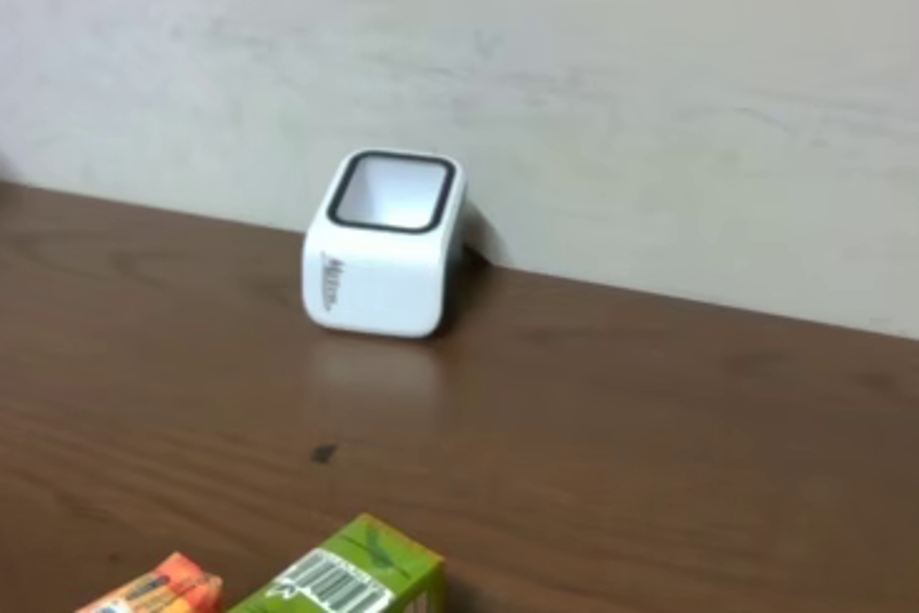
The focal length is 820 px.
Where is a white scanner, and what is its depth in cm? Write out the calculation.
Location: (384, 226)
Edge pixels: (308, 232), (457, 251)
Size in the image = sqrt((457 - 308)^2 + (251 - 232)^2) = 150 px
Real size: about 8.8 cm
Distance from the camera = focal length * real size / size in the image = 820 * 8.8 / 150 = 48.1 cm
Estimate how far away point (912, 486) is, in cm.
42.1
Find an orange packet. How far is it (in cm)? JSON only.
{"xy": [169, 599], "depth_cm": 24.1}
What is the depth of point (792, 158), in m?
0.53
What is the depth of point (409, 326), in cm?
49.3
